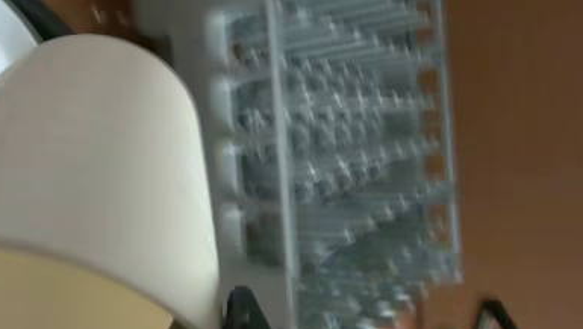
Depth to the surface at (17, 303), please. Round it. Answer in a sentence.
Looking through the camera, the surface at (17, 303) is about 10 cm away.

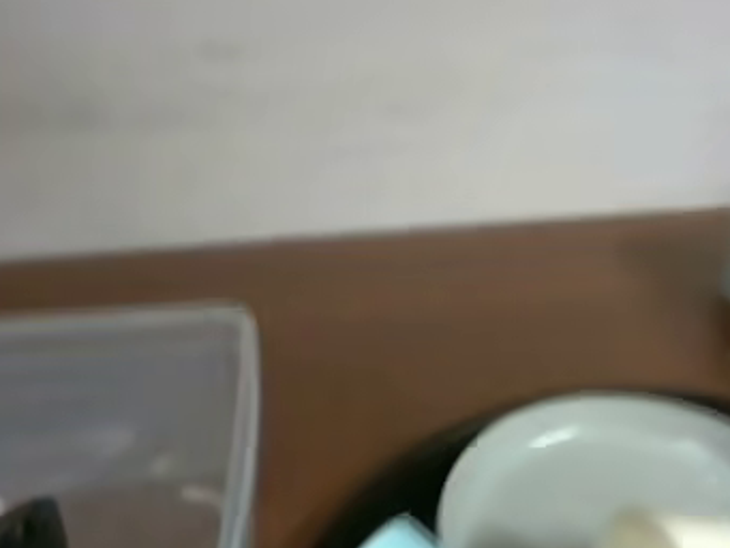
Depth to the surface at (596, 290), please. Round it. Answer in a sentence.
Looking through the camera, the surface at (596, 290) is about 53 cm away.

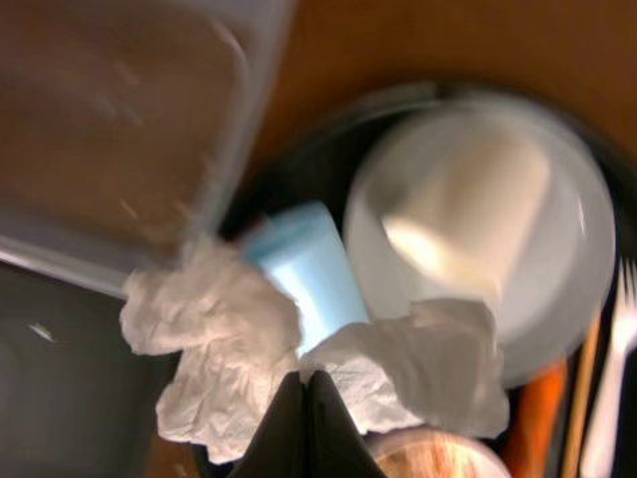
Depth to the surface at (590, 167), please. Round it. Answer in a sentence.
Looking through the camera, the surface at (590, 167) is about 30 cm away.

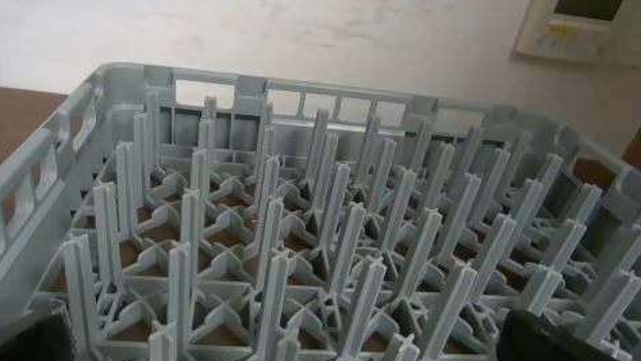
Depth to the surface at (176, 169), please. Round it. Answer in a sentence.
Looking through the camera, the surface at (176, 169) is about 44 cm away.

